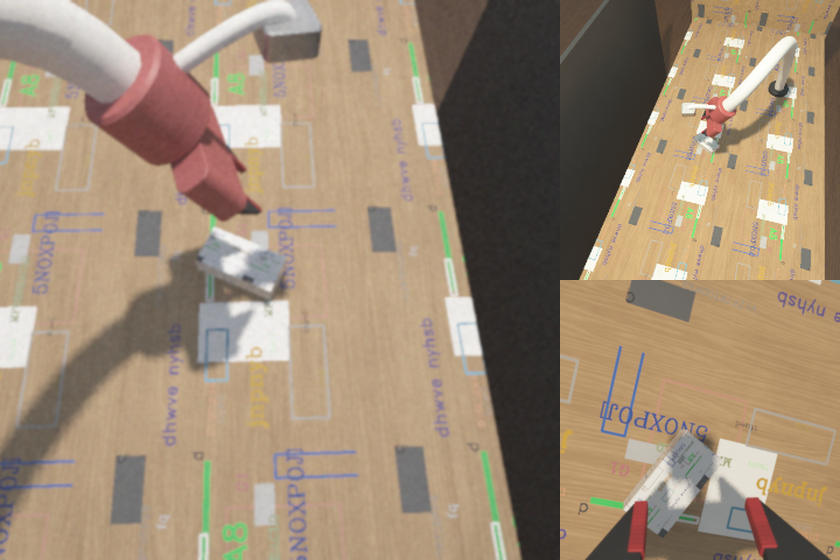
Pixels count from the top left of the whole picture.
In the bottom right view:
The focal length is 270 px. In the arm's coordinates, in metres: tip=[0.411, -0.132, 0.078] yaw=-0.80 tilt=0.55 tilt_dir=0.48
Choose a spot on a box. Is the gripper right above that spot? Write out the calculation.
Box: pixel (674, 481)
Spot straight below the gripper: (663, 466)
Gap right in the picture ≈ 0.010 m
Gap up in the picture ≈ -0.014 m
Picture right, in the arm's axes = (cos(yaw), sin(yaw)) = (cos(-0.80), sin(-0.80)) = (0.697, -0.717)
Picture up, in the arm's axes = (-sin(yaw), cos(yaw)) = (0.717, 0.697)
Move = gap right × picture right + gap up × picture up = 0.010 × (0.697, -0.717) + (-0.014) × (0.717, 0.697) = (-0.003, -0.017) m
Goal = tip + move = (0.411, -0.132) + (-0.003, -0.017) = (0.408, -0.149) m
Length of the move = √((-0.003)² + (-0.017)²) = 0.017 m
Lined up (within 0.02 m)? 0.017 < 0.02, so yes
